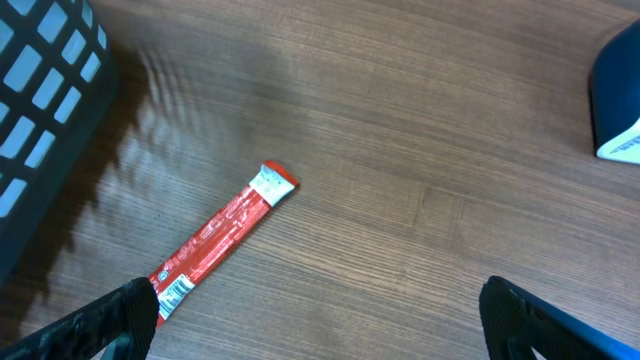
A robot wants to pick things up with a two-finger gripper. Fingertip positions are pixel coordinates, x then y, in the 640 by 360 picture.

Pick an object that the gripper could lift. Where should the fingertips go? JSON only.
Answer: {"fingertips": [[202, 212], [247, 256]]}

